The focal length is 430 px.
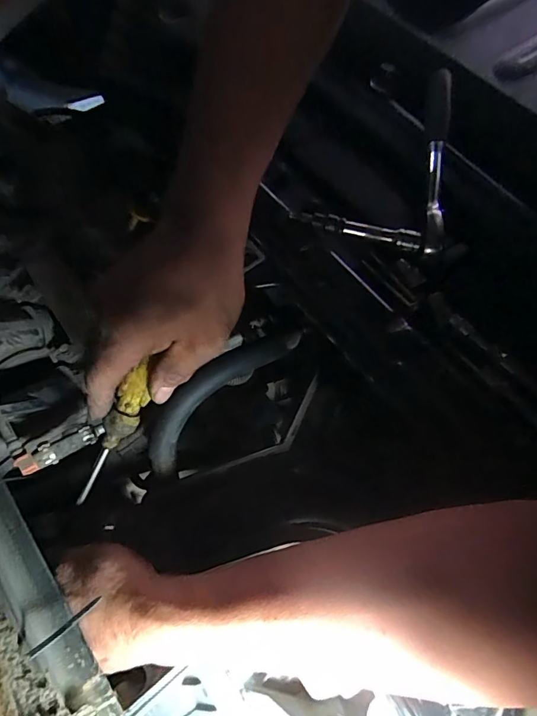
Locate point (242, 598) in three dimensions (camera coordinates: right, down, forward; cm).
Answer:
(-1.5, 13.5, 24.1)

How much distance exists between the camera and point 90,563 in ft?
0.917

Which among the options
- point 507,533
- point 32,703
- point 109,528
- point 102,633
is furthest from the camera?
point 109,528

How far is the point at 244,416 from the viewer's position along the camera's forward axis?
1.721ft

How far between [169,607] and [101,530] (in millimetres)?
126

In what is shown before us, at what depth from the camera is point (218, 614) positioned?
9.25 inches

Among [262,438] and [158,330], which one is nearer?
[158,330]

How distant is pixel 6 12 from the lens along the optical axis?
43.6 centimetres

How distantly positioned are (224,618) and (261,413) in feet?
0.998

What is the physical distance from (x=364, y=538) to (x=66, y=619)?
18.1 centimetres

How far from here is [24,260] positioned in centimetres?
41.9

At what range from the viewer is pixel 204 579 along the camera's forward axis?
265mm

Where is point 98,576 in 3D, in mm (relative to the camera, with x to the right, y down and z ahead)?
(-107, 138, 271)

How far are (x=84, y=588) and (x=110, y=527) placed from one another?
8.0 cm

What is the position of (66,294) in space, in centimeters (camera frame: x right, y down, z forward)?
(-19.3, -6.1, 41.0)

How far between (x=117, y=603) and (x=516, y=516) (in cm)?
23.5

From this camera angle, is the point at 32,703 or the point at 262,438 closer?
the point at 32,703

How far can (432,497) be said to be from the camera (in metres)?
0.313

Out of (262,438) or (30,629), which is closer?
(30,629)

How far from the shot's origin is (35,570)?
261 millimetres

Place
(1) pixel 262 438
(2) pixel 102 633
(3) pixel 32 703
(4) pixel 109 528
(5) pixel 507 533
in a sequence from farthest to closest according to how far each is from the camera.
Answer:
(1) pixel 262 438 > (4) pixel 109 528 > (2) pixel 102 633 > (5) pixel 507 533 > (3) pixel 32 703

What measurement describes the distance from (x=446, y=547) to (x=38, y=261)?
1.378ft

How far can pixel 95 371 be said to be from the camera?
10.30 inches
